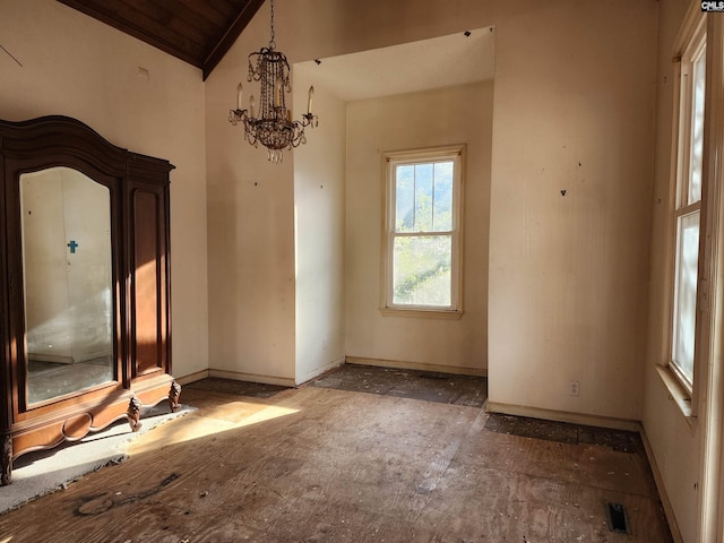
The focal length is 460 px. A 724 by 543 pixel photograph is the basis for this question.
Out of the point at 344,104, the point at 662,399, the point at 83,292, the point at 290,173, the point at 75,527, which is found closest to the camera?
the point at 75,527

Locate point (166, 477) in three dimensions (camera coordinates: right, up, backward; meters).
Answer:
(-1.18, -1.24, -2.77)

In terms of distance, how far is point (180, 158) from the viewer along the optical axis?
459 cm

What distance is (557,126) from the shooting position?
3562mm

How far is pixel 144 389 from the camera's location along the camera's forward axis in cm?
357

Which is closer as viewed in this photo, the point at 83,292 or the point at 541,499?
the point at 541,499

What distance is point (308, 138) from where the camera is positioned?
477 centimetres

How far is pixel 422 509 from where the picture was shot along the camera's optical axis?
2.43 metres

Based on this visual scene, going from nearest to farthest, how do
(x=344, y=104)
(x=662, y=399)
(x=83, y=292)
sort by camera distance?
(x=662, y=399)
(x=83, y=292)
(x=344, y=104)

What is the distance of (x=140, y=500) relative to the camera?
8.24ft

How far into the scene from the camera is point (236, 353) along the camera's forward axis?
4.89 meters

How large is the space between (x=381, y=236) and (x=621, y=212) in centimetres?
262

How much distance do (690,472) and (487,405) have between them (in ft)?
6.53

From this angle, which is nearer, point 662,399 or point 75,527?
point 75,527

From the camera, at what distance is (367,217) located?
5.48 metres

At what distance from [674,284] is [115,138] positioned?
431cm

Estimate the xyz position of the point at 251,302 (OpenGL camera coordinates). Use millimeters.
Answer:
(-1151, -325, -4797)

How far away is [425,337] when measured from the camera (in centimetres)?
528

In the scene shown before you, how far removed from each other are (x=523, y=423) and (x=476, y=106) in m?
3.22

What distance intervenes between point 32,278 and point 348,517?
94.4 inches

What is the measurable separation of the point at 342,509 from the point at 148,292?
231 cm

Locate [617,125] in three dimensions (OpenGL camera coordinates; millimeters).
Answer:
(1893, 1087, -3412)

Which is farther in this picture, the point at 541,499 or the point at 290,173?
the point at 290,173
